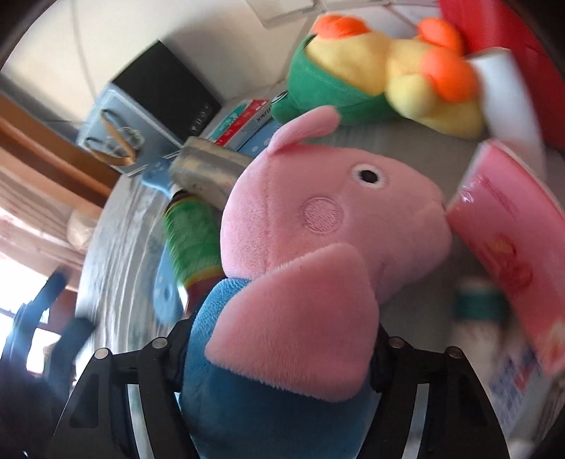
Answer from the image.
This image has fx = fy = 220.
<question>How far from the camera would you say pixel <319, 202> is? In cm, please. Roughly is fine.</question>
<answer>~9 centimetres</answer>
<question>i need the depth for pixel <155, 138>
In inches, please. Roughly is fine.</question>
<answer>~10 inches</answer>
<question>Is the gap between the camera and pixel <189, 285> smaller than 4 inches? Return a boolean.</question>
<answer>false</answer>
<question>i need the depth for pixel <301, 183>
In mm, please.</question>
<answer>~90 millimetres</answer>
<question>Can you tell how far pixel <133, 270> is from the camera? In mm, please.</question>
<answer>~278 millimetres</answer>
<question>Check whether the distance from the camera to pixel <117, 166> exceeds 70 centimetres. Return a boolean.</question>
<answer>false</answer>
